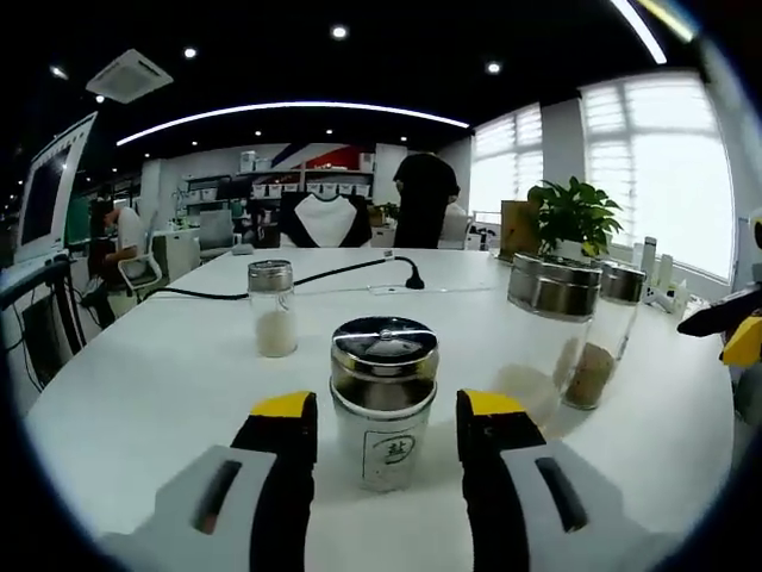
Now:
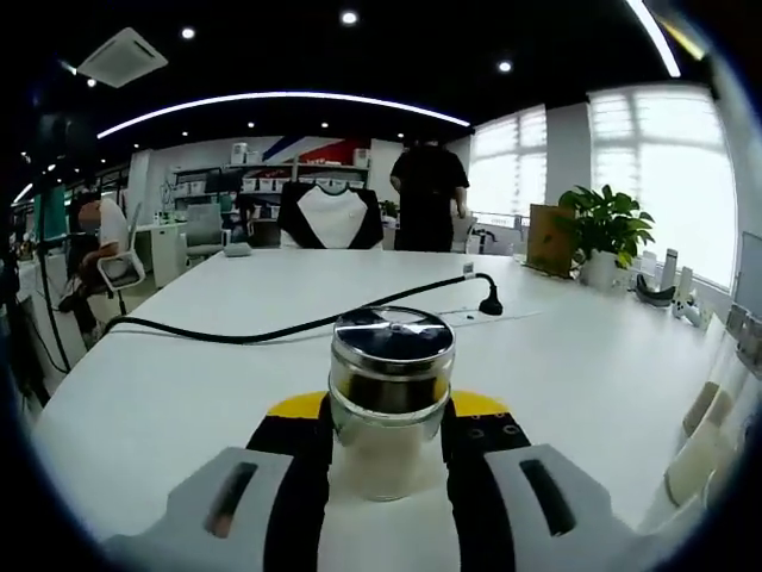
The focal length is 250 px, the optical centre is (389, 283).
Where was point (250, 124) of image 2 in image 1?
[257, 133]
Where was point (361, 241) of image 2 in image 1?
[351, 240]
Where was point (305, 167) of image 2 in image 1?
[312, 172]
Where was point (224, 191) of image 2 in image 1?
[234, 198]
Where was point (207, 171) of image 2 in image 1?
[218, 178]
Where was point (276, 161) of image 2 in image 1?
[284, 167]
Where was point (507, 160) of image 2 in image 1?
[506, 159]
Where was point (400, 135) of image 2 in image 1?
[403, 138]
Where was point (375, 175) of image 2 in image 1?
[380, 178]
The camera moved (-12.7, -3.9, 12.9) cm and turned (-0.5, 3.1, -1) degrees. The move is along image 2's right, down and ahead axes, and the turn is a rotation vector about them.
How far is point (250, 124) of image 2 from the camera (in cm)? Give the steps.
Same point in image 1: (257, 133)
Lens distortion: too large to triangulate
Estimated depth ≈ 355.0 cm
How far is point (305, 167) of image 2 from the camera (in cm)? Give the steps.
Same point in image 1: (312, 172)
Lens distortion: too large to triangulate
Estimated depth ≈ 422.1 cm
